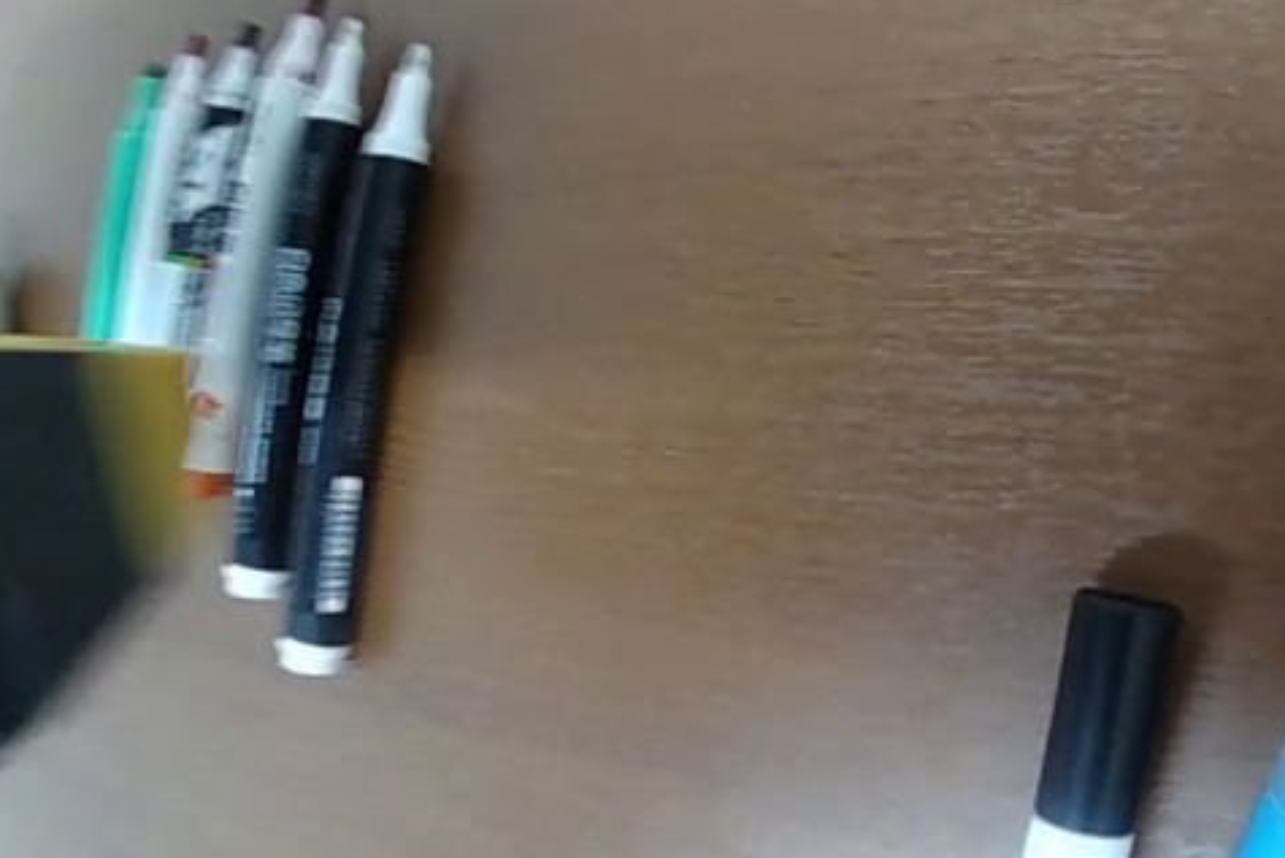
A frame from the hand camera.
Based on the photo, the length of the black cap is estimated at 31 mm.
